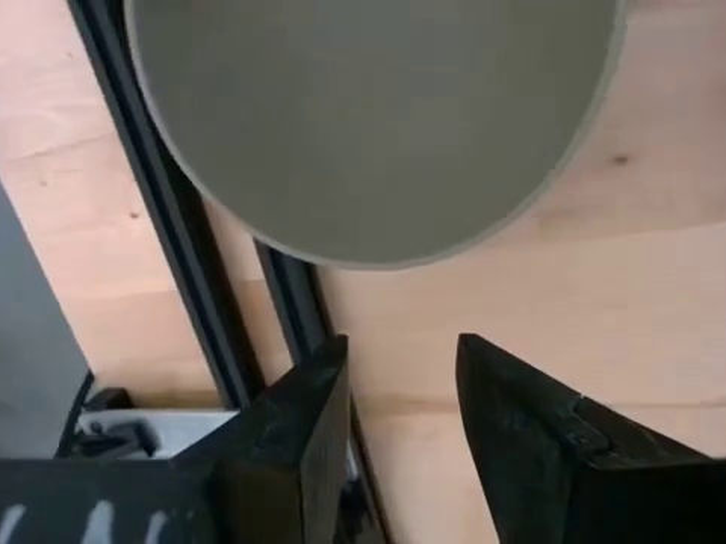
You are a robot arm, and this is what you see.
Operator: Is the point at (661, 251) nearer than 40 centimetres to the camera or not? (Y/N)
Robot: Y.
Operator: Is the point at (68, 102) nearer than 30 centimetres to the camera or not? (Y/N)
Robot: Y.
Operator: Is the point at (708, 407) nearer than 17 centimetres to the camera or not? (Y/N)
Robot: N.
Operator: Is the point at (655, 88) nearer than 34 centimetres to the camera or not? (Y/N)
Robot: Y.
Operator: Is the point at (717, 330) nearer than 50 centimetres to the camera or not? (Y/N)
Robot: Y.
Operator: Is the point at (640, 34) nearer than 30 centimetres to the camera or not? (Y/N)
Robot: Y.
